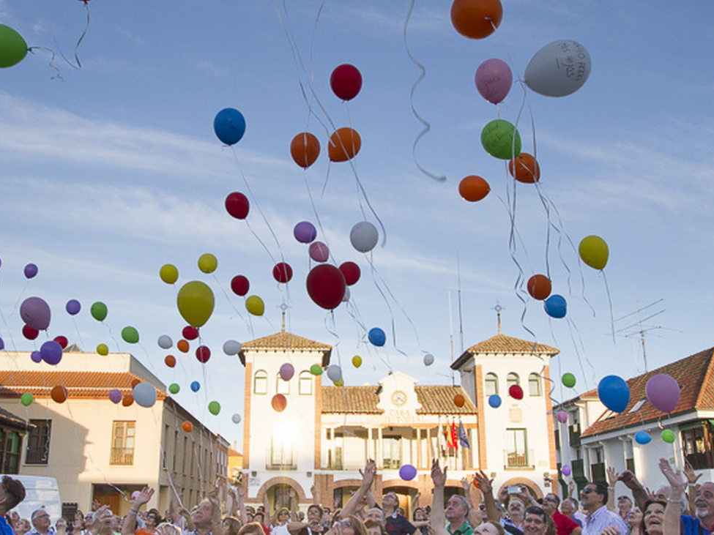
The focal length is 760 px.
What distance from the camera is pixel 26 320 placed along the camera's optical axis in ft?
35.5

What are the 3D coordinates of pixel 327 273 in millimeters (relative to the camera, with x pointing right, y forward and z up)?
(-345, 8947, -69)

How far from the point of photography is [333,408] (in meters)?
35.2

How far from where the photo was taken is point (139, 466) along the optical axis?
31.3 metres

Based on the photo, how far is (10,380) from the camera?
33.4m

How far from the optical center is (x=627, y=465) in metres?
34.2

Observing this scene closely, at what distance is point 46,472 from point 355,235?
2497 cm

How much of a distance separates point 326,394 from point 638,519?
30.7 metres

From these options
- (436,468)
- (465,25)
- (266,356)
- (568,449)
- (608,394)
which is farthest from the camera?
(568,449)

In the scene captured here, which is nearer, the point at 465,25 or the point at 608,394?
the point at 465,25

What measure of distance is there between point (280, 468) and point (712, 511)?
29.8 metres

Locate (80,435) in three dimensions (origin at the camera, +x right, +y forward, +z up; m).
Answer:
(-11.50, 31.34, -6.99)

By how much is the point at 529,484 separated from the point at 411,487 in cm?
523

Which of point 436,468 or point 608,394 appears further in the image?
point 608,394

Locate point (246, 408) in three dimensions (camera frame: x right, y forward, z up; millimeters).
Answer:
(-4980, 34211, -6365)

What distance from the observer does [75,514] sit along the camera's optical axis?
10.8 m

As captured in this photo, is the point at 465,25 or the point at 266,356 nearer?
the point at 465,25

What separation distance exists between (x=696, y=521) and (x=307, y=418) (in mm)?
29967

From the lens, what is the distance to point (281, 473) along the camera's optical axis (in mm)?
33319

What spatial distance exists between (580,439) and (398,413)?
10475 mm

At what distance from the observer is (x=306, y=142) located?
10.0 m

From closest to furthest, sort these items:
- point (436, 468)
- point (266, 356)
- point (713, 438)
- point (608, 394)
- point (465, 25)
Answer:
point (436, 468), point (465, 25), point (608, 394), point (713, 438), point (266, 356)

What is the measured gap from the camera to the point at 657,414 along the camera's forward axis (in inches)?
1271
